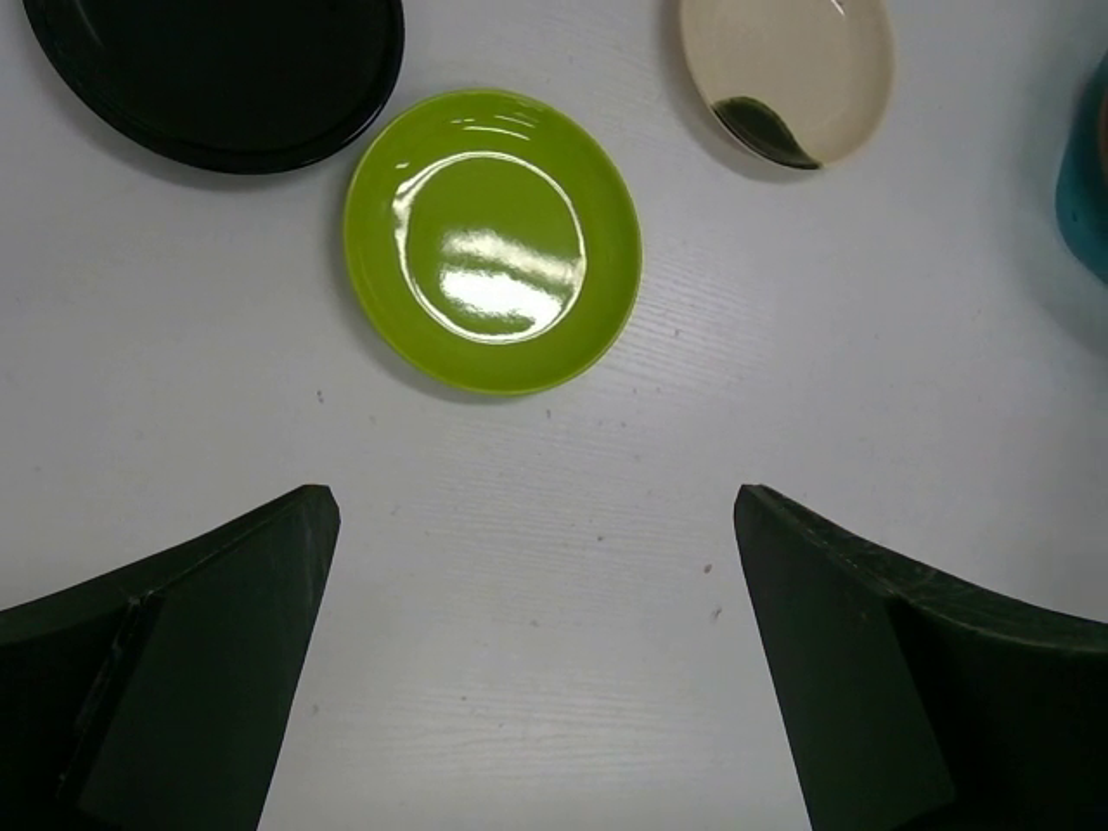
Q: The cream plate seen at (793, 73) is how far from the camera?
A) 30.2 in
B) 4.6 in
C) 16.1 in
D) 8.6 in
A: C) 16.1 in
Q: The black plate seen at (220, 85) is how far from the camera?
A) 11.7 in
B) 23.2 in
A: A) 11.7 in
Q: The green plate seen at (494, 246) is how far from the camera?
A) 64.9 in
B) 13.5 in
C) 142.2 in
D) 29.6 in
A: B) 13.5 in
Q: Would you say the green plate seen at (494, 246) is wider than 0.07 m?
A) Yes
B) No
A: A) Yes
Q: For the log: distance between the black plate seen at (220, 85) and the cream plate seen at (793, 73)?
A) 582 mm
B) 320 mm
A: B) 320 mm
